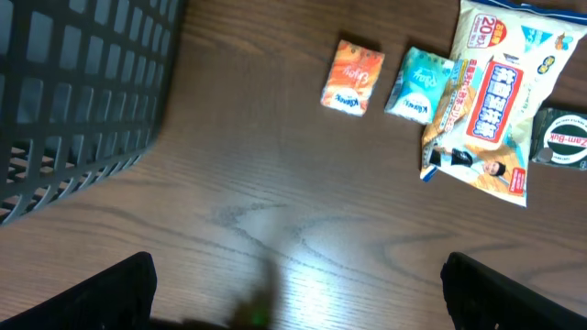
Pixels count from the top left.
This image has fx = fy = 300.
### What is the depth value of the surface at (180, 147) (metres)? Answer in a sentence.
The surface at (180, 147) is at a depth of 0.38 metres.

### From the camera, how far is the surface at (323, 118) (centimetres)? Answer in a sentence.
Along the camera's viewing axis, the surface at (323, 118) is 37 centimetres out.

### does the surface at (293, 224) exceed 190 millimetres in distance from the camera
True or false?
True

